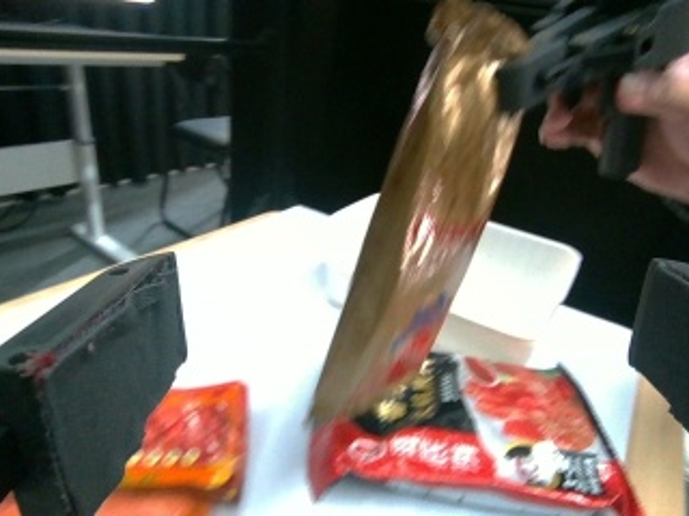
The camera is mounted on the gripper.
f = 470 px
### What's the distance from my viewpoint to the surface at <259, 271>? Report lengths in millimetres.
around 544 millimetres

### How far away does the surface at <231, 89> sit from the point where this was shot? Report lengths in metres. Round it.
around 1.48 metres

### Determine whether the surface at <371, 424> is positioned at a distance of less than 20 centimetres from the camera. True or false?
false

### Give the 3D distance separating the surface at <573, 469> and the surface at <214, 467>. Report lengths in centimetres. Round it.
around 23 centimetres

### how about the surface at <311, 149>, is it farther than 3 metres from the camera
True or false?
false

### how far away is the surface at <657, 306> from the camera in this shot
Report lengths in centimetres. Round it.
around 8 centimetres

